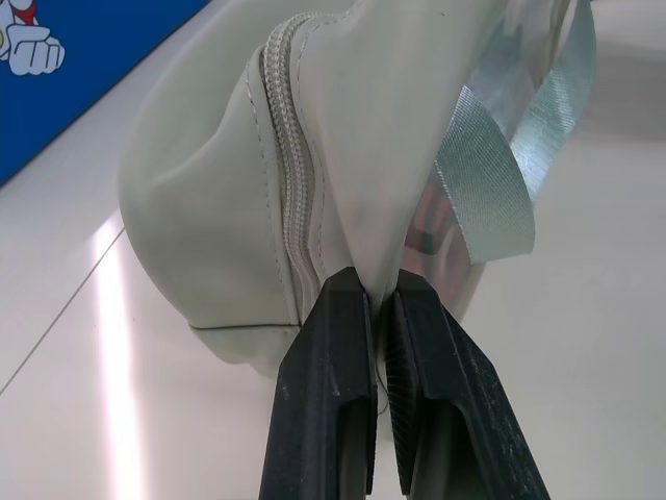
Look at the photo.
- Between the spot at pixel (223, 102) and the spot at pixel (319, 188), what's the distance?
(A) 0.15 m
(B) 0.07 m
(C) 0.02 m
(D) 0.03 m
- (D) 0.03 m
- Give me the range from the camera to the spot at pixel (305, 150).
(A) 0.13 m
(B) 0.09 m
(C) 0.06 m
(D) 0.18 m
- (B) 0.09 m
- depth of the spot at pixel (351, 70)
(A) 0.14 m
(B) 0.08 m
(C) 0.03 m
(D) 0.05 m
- (B) 0.08 m
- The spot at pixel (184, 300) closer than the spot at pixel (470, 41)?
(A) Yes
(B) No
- (B) No
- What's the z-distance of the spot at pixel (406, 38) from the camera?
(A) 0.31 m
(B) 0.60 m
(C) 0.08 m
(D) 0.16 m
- (C) 0.08 m
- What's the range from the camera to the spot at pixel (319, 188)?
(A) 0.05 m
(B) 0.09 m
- (B) 0.09 m
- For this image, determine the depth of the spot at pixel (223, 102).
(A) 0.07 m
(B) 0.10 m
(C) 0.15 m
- (B) 0.10 m
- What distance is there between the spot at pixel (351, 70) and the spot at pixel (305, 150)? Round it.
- 0.02 m
